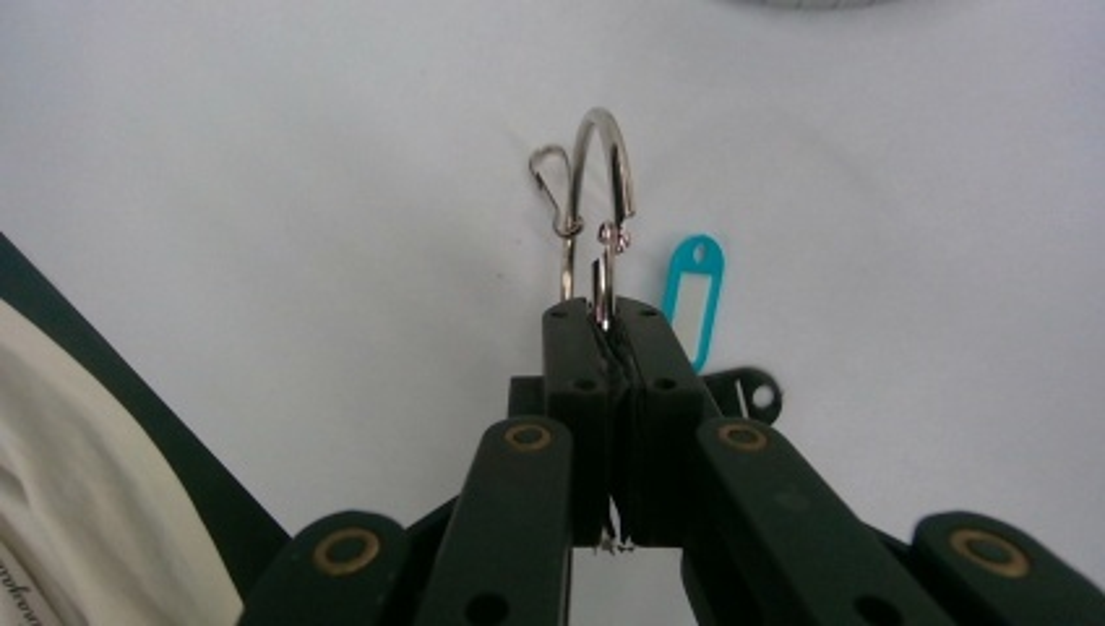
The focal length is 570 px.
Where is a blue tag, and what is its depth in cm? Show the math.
Pixel: (697, 269)
Edge pixels: (666, 297), (715, 306)
Span in the image = √((715 - 666)² + (306 - 297)²) = 50 px
Real span ≈ 1.6 cm
Distance from the camera = focal length · real span / span in the image = 570 · 1.6 / 50 = 18.2 cm
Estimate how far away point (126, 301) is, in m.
0.235
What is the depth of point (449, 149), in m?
0.199
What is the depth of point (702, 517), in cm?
7.6
